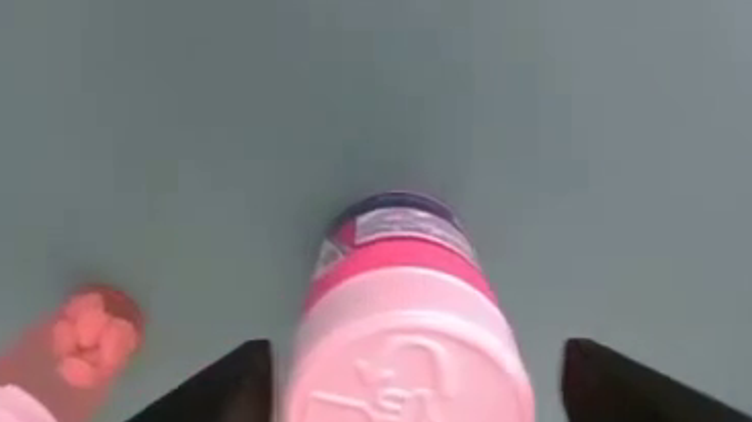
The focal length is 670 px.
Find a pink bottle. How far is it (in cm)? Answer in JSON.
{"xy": [408, 400], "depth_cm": 9.2}
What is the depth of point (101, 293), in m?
0.163
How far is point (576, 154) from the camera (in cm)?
14.9
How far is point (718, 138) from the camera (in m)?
0.145
